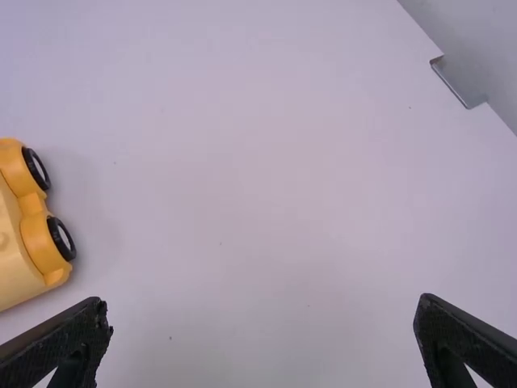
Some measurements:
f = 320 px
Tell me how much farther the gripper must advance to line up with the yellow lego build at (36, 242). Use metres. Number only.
0.060
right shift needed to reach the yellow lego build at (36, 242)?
no
